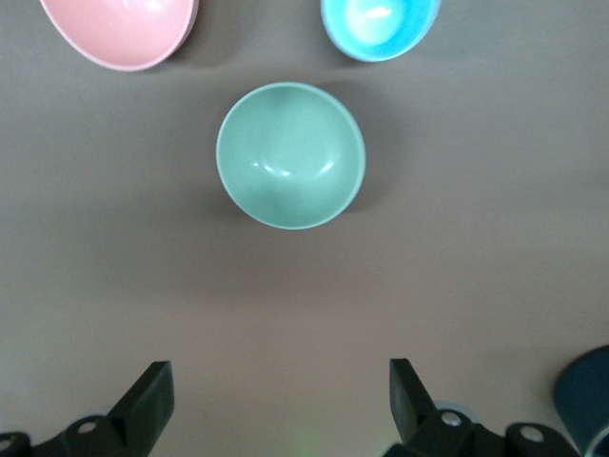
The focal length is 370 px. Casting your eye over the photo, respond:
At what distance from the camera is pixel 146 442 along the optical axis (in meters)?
0.124

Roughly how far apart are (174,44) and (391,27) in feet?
0.605

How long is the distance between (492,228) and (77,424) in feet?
1.281

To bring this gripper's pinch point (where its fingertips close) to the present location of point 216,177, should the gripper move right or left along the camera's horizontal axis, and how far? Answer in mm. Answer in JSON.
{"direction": "left", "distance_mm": 88}

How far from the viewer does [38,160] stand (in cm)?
42.2

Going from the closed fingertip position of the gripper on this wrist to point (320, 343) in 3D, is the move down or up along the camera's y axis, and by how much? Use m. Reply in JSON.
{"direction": "down", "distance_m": 0.089}

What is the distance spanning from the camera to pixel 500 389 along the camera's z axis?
18.86 inches

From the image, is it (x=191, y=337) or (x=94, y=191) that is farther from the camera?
(x=191, y=337)

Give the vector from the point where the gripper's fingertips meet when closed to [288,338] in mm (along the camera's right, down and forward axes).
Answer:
(-13, 83, 322)

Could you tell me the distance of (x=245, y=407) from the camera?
55.4cm

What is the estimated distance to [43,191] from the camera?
439 mm

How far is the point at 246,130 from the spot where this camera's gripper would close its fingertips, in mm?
241

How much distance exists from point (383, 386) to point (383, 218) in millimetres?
249

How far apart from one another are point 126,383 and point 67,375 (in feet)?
0.327

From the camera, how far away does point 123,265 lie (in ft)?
1.541

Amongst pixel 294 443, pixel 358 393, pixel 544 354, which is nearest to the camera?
pixel 544 354

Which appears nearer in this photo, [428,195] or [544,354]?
[428,195]

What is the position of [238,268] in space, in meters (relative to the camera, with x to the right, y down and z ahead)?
(-0.083, 0.046, 0.449)

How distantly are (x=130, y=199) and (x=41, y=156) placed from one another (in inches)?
4.39

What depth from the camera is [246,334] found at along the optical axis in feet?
1.615

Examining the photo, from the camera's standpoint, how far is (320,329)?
47.3cm

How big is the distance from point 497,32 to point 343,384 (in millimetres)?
444

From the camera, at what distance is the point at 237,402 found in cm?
55.2

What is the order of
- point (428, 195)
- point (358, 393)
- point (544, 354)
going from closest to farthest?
point (428, 195) < point (544, 354) < point (358, 393)

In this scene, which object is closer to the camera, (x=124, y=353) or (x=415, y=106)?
(x=415, y=106)

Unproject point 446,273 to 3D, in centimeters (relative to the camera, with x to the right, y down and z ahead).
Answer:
(15.9, 5.0, 41.6)

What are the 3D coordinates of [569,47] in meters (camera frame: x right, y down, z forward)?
(0.224, -0.156, 0.311)
